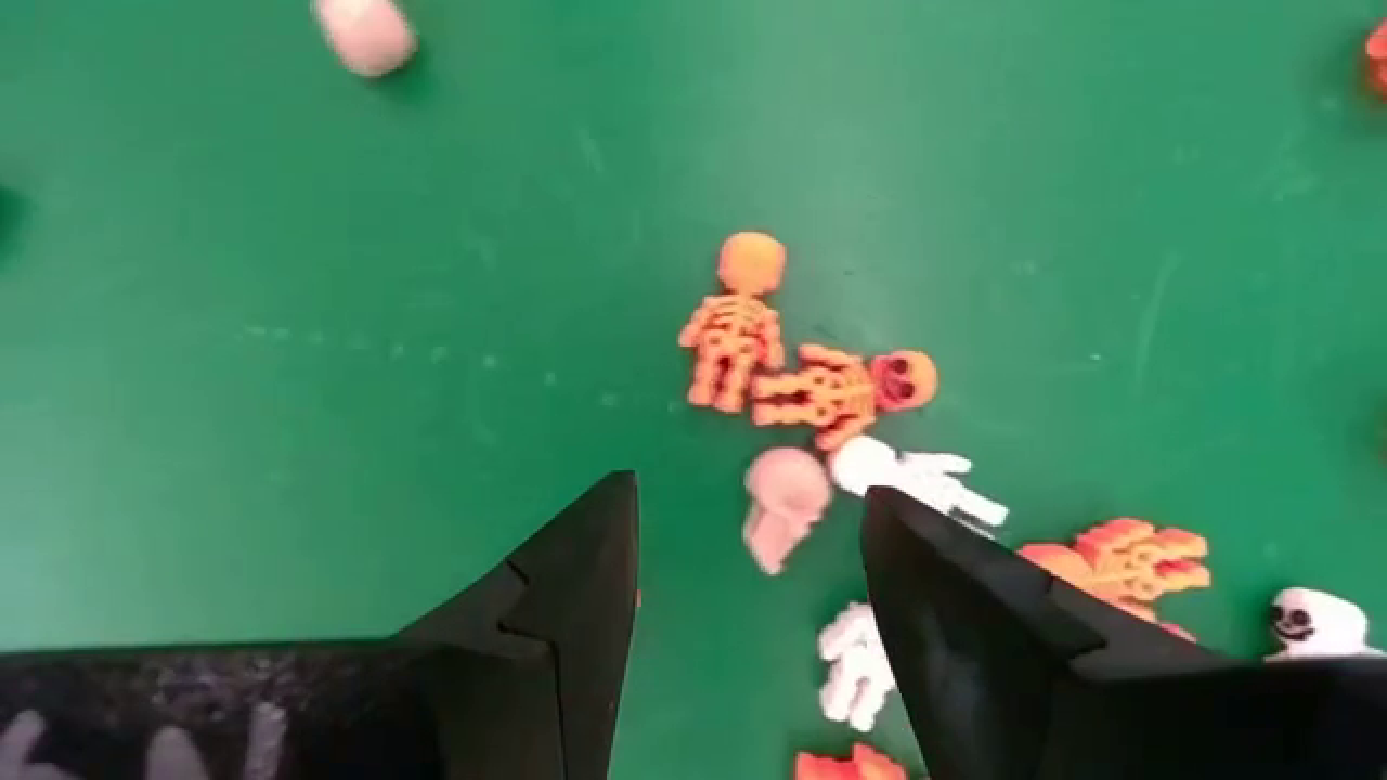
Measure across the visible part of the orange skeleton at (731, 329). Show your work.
Physical size ≈ 3.5 cm
Edge pixels: (731, 237), (731, 412)
Size in the image = 412 − 237 = 175 px
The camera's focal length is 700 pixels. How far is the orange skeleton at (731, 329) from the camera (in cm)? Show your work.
Depth = focal length × physical size ÷ size in the image = 700 × 3.5 ÷ 175 = 14.0 cm
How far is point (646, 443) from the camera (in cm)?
14.8
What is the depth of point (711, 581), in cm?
14.9
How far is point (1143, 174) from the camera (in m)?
0.14
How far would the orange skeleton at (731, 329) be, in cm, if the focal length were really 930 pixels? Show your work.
Depth = focal length × physical size ÷ size in the image = 930 × 3.5 ÷ 175 = 18.6 cm
